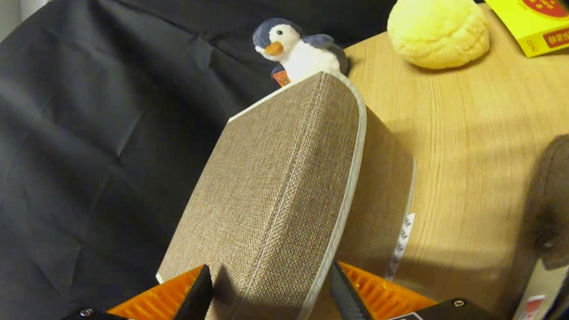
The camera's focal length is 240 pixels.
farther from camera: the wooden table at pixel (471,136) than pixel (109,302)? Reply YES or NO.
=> NO
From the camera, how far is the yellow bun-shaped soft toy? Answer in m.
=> Roughly 0.234 meters
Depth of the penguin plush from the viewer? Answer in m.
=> Roughly 0.460 meters
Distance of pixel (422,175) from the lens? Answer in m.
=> Roughly 0.261 meters
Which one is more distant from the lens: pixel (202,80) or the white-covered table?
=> I don't see a white-covered table.
